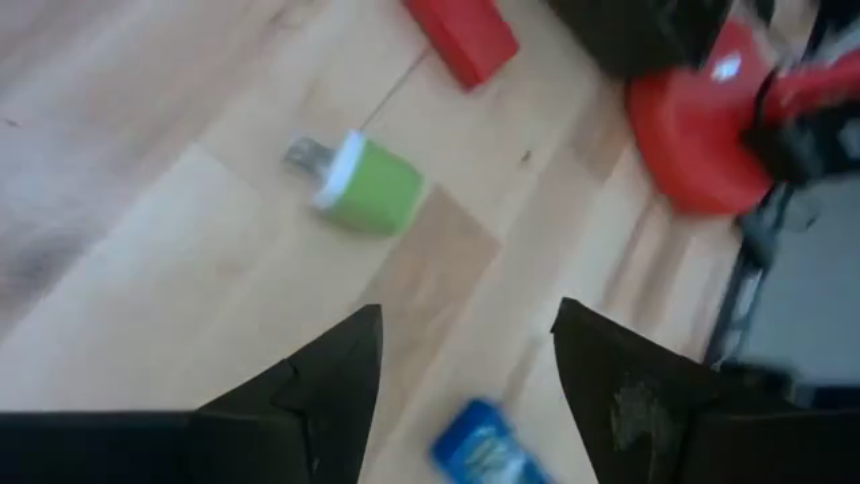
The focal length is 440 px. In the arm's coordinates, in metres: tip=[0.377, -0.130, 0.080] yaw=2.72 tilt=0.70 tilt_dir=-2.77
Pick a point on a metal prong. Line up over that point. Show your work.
Metal prong: at (309, 155)
Spot straight below the gripper: (350, 313)
Gap right in the picture ≈ -0.020 m
Gap up in the picture ≈ 0.067 m
Picture right, in the arm's axes = (cos(yaw), sin(yaw)) = (cos(2.72), sin(2.72)) = (-0.912, 0.409)
Picture up, in the arm's axes = (-sin(yaw), cos(yaw)) = (-0.409, -0.912)
Move = gap right * picture right + gap up * picture up = -0.020 * (-0.912, 0.409) + 0.067 * (-0.409, -0.912) = (-0.009, -0.069) m
New position = tip + move = (0.377, -0.130) + (-0.009, -0.069) = (0.368, -0.199) m
Distance to move = sqrt((-0.009)^2 + (-0.069)^2) = 0.070 m
Lined up to begin with (within 0.02 m)? 0.070 >= 0.02, so no
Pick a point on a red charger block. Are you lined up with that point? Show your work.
Red charger block: at (466, 28)
Spot straight below the gripper: (350, 313)
Gap right in the picture ≈ 0.051 m
Gap up in the picture ≈ 0.139 m
Picture right, in the arm's axes = (cos(yaw), sin(yaw)) = (cos(2.72), sin(2.72)) = (-0.912, 0.409)
Picture up, in the arm's axes = (-sin(yaw), cos(yaw)) = (-0.409, -0.912)
Move = gap right * picture right + gap up * picture up = 0.051 * (-0.912, 0.409) + 0.139 * (-0.409, -0.912) = (-0.103, -0.106) m
New position = tip + move = (0.377, -0.130) + (-0.103, -0.106) = (0.274, -0.236) m
Distance to move = sqrt((-0.103)^2 + (-0.106)^2) = 0.148 m
Lined up (within 0.02 m)? 0.148 >= 0.02, so no
